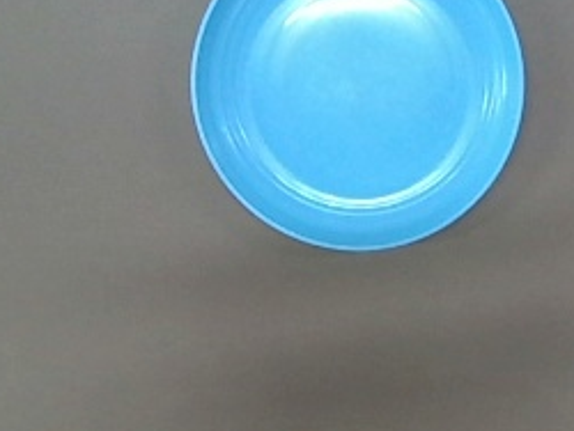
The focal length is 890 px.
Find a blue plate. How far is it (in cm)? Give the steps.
Pixel: (357, 69)
Edge pixels: (191, 82), (522, 82)
Size in the image = 522 − 191 = 331 px
True size ≈ 19.6 cm
Distance = focal length × true size ÷ size in the image = 890 × 19.6 ÷ 331 = 52.7 cm
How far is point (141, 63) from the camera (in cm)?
54.8
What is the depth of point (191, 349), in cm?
58.5
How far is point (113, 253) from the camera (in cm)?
57.2
